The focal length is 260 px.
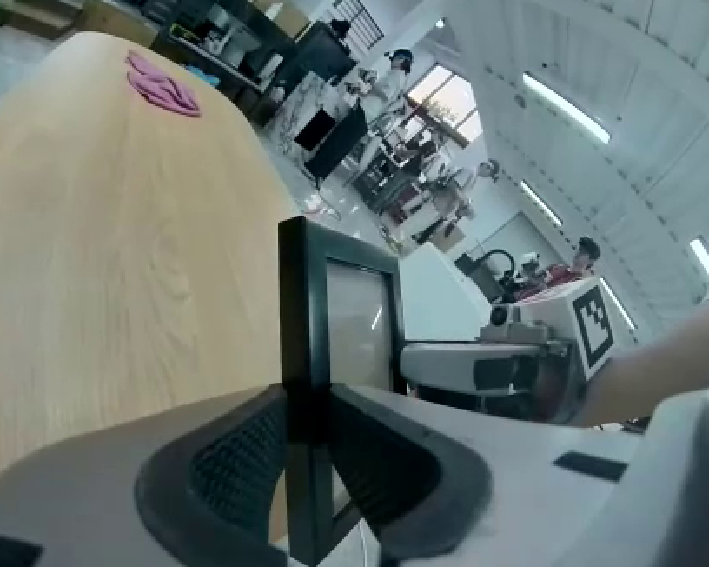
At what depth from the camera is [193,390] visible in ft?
0.519

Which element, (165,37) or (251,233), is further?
(165,37)

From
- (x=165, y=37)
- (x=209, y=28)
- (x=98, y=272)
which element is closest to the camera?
(x=98, y=272)

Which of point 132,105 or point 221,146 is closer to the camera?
point 132,105

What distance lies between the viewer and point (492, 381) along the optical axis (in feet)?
0.518

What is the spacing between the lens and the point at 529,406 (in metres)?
0.160

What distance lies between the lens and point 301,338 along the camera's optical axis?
10.5cm

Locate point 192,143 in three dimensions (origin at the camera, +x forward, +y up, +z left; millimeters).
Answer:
(332, 225, 255)

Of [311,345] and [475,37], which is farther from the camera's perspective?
[475,37]

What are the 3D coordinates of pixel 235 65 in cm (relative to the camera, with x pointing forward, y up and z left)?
(181.9, 207.7, 105.0)

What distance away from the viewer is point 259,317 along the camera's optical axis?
0.837 feet

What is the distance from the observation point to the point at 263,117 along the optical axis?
91.18 inches

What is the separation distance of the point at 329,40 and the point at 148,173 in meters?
3.083

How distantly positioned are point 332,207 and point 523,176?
15.318ft

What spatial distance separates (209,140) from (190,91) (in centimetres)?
23.3

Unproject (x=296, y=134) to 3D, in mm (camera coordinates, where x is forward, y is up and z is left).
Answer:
(2206, 1413, 515)

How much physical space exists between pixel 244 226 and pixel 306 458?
297 mm

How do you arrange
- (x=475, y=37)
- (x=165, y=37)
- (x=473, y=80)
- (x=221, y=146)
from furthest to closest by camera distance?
(x=473, y=80) > (x=475, y=37) > (x=165, y=37) > (x=221, y=146)

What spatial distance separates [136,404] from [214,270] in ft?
0.489

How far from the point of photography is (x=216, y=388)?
0.573 ft

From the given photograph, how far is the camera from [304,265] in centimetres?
10.8

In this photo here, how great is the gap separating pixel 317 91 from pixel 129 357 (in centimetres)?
265.9

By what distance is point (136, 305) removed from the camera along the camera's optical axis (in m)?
0.152
